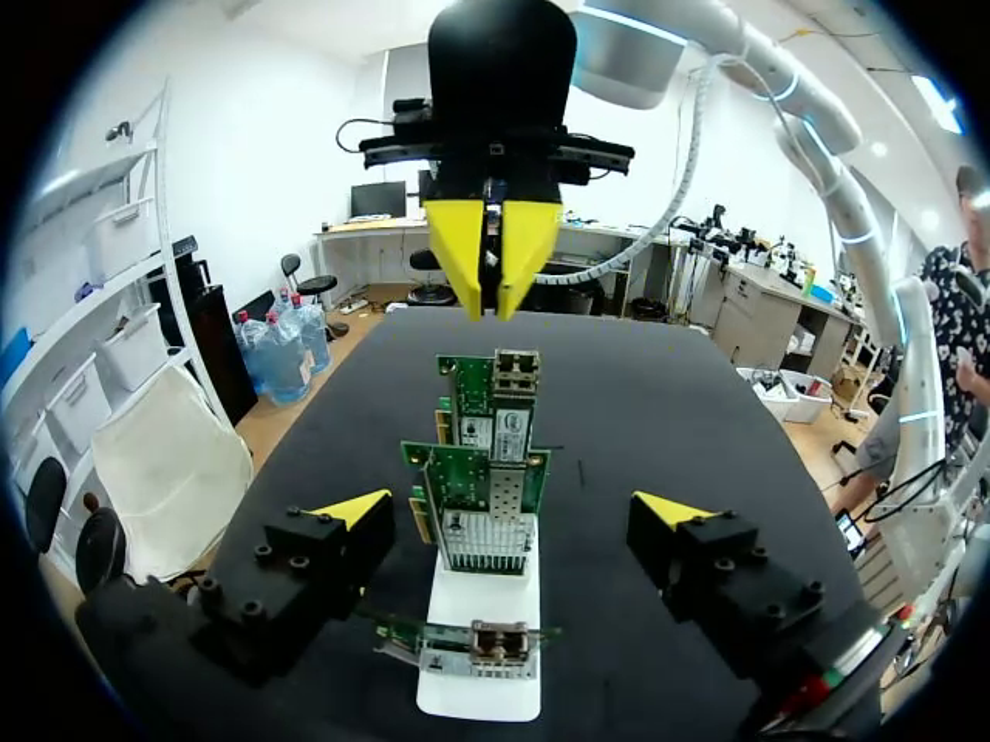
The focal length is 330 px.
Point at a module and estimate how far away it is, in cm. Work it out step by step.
Location: (475, 498)
Endpoints: (407, 462), (548, 462)
Size in pixels = 548 − 407 = 141 px
Physical size ≈ 6.5 cm
Distance = focal length × physical size ÷ size in pixels = 330 × 6.5 ÷ 141 = 15.2 cm
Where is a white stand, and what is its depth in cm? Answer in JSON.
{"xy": [461, 599], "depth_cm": 19.3}
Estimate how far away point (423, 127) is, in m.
0.123
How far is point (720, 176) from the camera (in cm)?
209.1
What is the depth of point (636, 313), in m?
2.373
